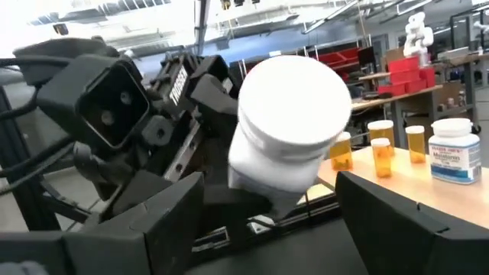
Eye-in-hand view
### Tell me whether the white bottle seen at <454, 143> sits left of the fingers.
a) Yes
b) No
b

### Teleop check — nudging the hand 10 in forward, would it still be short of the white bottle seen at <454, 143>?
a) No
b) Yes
a

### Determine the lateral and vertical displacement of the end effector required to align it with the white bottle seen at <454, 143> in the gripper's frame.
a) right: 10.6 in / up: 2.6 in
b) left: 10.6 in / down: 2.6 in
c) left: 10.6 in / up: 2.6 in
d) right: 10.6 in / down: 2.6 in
d

